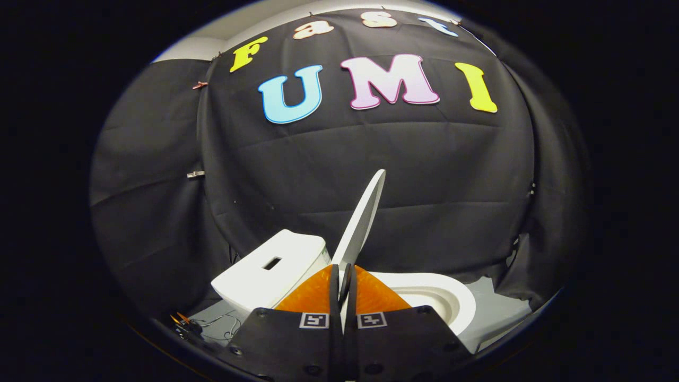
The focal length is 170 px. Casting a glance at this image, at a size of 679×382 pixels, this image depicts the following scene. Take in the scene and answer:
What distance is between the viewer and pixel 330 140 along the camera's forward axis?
0.658m

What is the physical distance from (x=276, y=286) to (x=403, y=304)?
32.3 cm

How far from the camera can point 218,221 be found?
819 mm

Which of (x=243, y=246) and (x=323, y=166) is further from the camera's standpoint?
(x=243, y=246)

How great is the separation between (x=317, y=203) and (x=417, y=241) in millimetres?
477

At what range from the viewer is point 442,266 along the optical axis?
0.698 m

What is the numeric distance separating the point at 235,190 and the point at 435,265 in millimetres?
1133

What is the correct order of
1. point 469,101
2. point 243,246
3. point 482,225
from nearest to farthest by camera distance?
point 469,101 < point 482,225 < point 243,246

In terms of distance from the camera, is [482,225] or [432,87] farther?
[482,225]

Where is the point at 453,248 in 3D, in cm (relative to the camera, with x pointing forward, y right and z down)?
(66.0, 50.3, 26.8)

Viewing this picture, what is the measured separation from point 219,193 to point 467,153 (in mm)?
1230

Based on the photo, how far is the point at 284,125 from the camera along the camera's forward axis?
2.221ft

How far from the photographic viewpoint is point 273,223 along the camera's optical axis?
0.840 metres

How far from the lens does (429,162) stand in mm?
592

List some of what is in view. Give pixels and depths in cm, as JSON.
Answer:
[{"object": "white tank", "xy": [276, 268], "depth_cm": 37.2}]

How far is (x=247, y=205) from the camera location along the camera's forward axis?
2.763 feet

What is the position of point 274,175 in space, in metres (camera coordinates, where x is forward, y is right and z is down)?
(0.755, -0.324, -0.117)

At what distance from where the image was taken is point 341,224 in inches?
29.72
